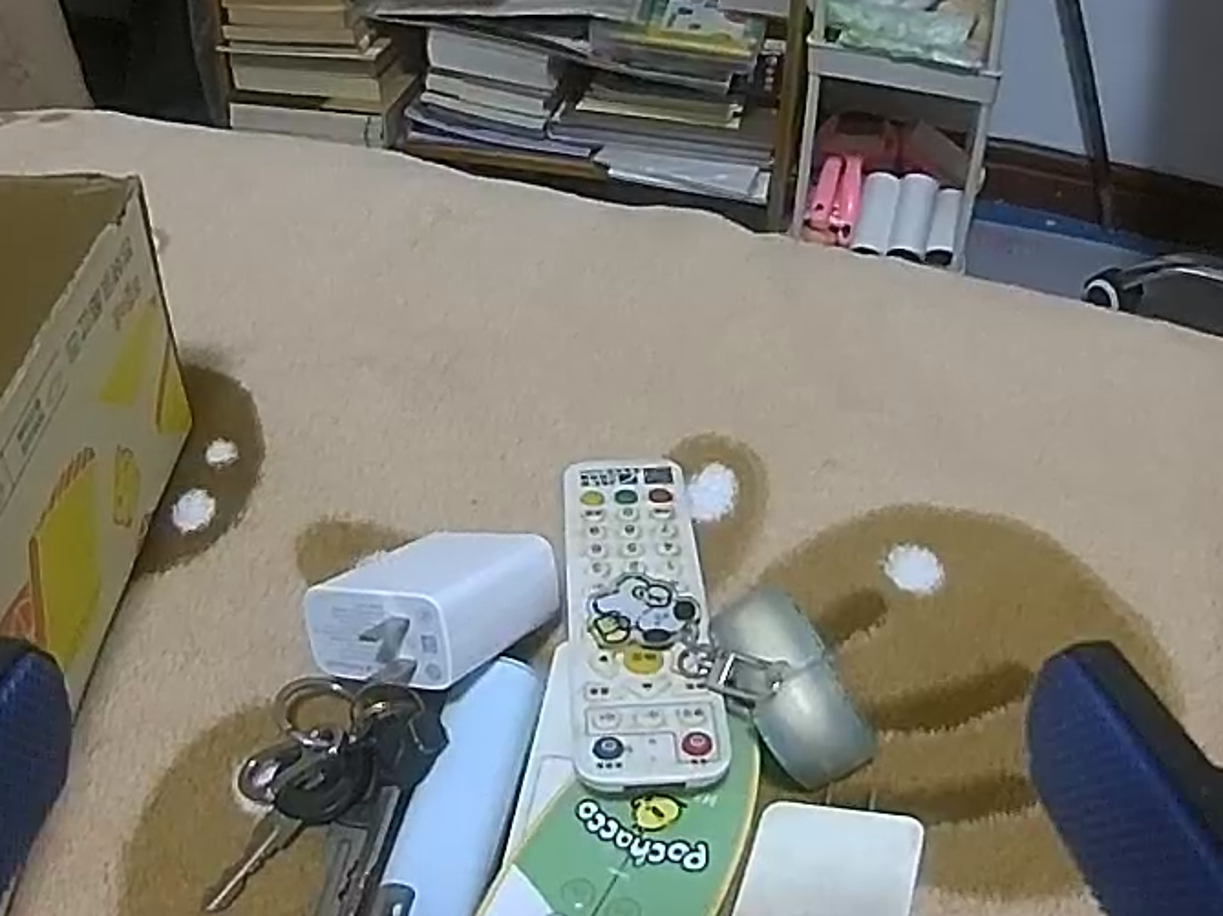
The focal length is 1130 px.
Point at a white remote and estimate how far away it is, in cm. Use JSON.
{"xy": [642, 628], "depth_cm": 32.0}
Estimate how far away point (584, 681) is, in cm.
30.6
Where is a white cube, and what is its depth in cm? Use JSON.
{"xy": [825, 902], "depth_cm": 25.7}
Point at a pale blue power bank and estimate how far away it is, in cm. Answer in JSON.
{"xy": [456, 829], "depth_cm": 28.1}
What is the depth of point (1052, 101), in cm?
131.6
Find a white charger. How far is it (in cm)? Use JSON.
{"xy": [437, 606], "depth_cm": 30.1}
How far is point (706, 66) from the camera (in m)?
1.176
